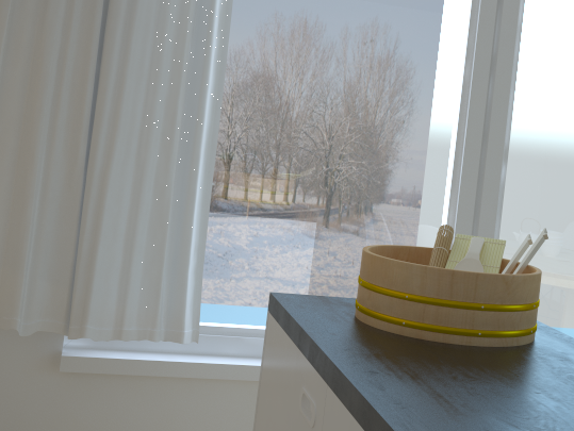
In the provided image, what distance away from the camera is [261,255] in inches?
130

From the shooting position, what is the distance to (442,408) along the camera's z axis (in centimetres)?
136

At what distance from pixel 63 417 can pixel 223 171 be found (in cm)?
91

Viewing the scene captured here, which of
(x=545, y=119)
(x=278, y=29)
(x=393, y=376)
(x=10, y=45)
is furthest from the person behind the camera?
(x=545, y=119)

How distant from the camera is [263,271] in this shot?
3.31m

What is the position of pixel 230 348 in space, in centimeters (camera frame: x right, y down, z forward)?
(-18, 44, 328)

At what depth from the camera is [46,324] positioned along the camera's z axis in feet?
9.89

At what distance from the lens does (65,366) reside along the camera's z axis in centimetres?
308

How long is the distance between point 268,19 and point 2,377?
4.65ft

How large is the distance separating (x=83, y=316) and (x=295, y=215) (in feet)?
2.55

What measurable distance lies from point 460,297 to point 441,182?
1.63m

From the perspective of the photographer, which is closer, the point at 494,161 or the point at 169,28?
the point at 169,28

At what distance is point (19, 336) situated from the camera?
3095 mm

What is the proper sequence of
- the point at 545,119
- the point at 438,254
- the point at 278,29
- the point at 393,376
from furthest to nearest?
the point at 545,119
the point at 278,29
the point at 438,254
the point at 393,376

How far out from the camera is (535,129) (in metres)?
3.44

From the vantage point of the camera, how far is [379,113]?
332cm

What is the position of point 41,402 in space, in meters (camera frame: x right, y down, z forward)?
(-0.76, 0.57, 3.13)

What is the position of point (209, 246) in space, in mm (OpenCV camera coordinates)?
(-259, 100, 3265)

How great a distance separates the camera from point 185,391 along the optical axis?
321 cm

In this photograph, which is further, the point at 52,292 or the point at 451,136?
the point at 451,136

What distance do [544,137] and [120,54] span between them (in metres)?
1.57

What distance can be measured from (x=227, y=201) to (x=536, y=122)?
1.18 meters

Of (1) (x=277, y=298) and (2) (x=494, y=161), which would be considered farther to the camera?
(2) (x=494, y=161)
